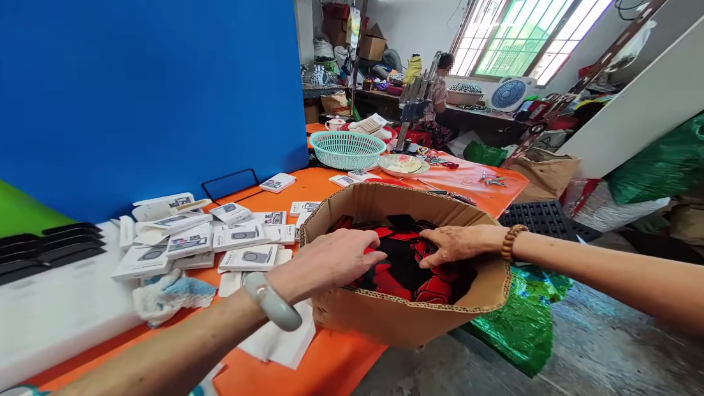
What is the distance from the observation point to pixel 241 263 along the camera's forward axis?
0.378 meters

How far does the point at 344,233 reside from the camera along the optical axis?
222mm

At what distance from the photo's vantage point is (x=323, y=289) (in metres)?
0.162

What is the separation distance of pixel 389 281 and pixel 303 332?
0.179m

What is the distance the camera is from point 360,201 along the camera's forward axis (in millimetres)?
413

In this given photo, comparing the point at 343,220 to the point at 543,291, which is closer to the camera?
the point at 343,220

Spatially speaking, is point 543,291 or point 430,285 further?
point 543,291

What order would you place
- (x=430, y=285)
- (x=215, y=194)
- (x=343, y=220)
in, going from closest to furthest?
(x=430, y=285) < (x=343, y=220) < (x=215, y=194)

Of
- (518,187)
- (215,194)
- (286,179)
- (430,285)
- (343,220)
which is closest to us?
(430,285)

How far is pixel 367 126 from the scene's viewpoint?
38.27 inches

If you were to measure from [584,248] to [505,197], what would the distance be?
0.679 m

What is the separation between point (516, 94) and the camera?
6.583 ft

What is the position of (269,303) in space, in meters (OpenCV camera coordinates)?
(-0.059, 0.100, 0.140)

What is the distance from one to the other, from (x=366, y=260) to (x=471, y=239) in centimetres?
12.8

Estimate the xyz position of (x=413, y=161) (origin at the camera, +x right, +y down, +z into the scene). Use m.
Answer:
(0.252, -0.199, 0.831)

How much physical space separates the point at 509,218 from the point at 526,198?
0.631m

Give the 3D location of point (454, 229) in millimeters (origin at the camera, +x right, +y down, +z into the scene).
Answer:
(141, 58, 272)

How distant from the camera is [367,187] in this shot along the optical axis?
0.375 meters

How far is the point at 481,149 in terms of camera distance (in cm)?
164.6

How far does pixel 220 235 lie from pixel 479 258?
0.475m

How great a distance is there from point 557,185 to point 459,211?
5.217 feet

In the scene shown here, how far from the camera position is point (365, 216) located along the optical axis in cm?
46.3
